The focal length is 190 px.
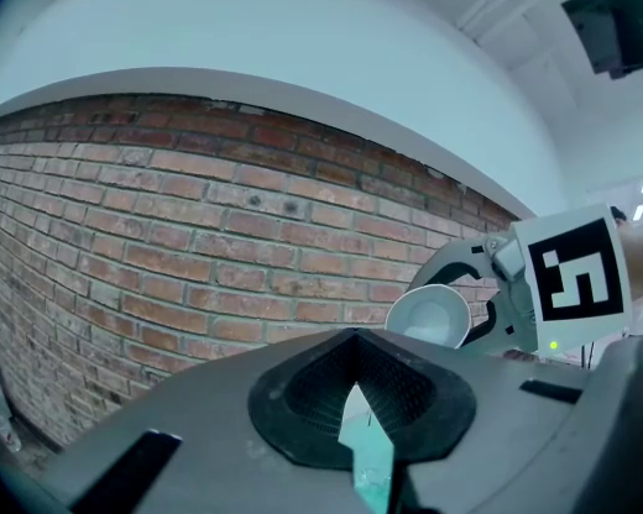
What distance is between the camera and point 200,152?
1.217ft

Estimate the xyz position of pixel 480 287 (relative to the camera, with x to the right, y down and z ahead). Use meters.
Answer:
(0.597, 0.130, 0.556)

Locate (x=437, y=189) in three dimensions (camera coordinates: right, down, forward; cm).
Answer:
(37.7, -22.1, 51.3)

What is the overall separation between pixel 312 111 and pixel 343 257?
0.35 m

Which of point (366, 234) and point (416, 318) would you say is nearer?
point (416, 318)

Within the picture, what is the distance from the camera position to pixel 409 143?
0.39m

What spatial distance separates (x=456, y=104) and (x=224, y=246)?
2.614 feet

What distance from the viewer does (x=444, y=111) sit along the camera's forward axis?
372mm

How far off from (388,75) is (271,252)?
1.760 feet

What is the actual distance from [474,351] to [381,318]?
34.7 centimetres

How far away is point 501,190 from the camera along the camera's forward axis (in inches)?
17.41

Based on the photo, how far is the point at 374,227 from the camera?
1.513 ft

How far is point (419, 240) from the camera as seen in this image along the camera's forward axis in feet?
1.62

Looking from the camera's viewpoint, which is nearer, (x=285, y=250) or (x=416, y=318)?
(x=416, y=318)

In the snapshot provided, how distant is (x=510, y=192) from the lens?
1.434ft

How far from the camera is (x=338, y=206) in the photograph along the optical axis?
441mm

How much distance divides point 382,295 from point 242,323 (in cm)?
33.8

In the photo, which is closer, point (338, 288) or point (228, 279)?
point (228, 279)

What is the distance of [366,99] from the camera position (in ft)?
1.03

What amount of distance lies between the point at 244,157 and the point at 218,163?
6.2 cm

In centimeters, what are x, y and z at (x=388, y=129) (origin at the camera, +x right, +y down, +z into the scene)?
(15.0, -30.1, 35.8)

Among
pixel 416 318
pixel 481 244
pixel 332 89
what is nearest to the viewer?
pixel 481 244

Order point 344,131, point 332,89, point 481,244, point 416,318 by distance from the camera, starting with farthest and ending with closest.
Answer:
point 344,131 → point 332,89 → point 416,318 → point 481,244
